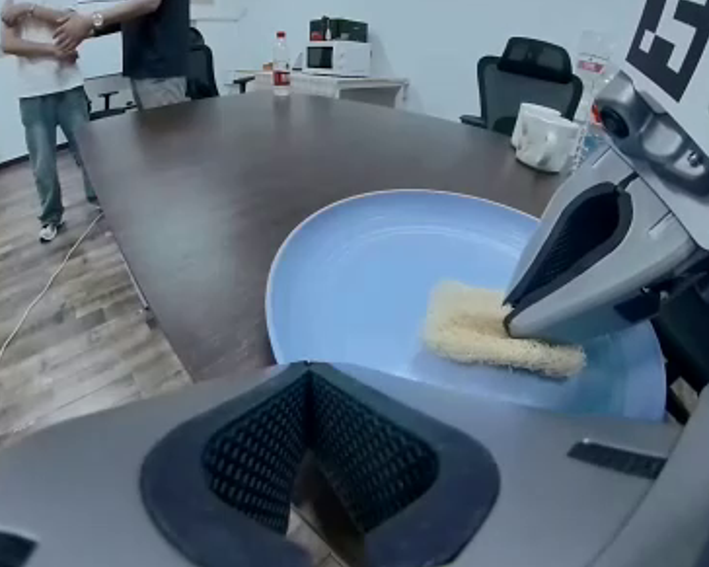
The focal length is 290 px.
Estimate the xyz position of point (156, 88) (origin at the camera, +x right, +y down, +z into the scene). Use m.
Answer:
(-0.875, -0.854, 0.941)

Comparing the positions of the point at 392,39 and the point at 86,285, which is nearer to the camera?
the point at 86,285

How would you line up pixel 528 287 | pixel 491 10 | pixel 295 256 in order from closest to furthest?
pixel 528 287
pixel 295 256
pixel 491 10

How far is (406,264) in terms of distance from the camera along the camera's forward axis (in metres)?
0.230

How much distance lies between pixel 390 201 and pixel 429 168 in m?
0.189

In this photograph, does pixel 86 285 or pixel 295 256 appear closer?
pixel 295 256

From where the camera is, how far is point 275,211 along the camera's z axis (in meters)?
0.279

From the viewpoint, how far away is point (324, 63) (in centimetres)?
190.3

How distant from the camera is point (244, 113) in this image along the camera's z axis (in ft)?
2.041

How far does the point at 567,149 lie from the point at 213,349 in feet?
1.931

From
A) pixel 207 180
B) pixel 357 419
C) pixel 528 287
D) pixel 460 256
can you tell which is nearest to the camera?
pixel 357 419

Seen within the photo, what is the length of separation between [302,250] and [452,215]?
0.498 ft

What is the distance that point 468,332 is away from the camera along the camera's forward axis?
16.1 cm

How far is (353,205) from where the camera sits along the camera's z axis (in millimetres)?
239

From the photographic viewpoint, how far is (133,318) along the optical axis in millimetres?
1072

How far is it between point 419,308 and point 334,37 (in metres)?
2.631

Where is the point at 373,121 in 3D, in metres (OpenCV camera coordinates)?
(0.052, -0.370, 0.616)

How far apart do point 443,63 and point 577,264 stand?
2.964 m

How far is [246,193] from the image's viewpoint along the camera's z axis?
300mm

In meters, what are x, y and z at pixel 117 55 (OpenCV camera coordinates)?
(-2.828, -2.684, 2.156)

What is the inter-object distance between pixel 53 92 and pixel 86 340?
1313 millimetres

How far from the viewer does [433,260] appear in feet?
0.778

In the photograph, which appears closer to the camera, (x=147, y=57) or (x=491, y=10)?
(x=147, y=57)
